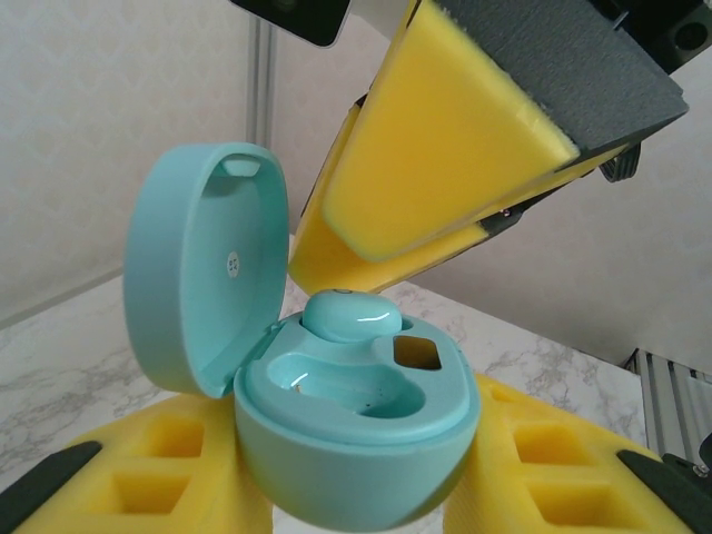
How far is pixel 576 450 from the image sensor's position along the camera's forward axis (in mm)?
62

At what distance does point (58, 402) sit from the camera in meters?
0.43

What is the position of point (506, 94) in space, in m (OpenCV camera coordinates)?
(0.023, -0.026, 0.065)

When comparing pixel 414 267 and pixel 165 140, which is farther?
pixel 165 140

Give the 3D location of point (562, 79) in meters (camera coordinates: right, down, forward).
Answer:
(0.034, -0.030, 0.069)

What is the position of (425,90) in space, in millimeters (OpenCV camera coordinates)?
(11, -27, 68)

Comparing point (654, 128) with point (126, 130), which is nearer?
point (654, 128)

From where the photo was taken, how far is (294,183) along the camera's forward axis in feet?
2.78

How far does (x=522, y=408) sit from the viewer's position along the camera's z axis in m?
0.07

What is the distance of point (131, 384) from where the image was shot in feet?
1.52

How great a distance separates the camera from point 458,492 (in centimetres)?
6.7

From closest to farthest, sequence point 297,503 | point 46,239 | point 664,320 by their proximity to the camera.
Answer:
point 297,503
point 46,239
point 664,320

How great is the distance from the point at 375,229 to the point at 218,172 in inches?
1.08

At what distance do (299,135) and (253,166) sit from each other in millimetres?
762

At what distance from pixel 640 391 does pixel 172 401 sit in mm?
675

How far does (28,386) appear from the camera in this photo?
17.28 inches

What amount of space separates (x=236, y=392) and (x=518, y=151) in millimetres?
56

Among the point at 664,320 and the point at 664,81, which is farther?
the point at 664,320

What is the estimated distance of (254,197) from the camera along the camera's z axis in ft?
0.30

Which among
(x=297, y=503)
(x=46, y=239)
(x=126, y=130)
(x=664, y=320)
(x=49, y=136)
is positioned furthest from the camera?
(x=664, y=320)

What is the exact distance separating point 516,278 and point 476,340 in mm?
156

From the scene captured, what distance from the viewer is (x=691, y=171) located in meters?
0.55

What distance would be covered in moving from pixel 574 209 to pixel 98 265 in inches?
27.64
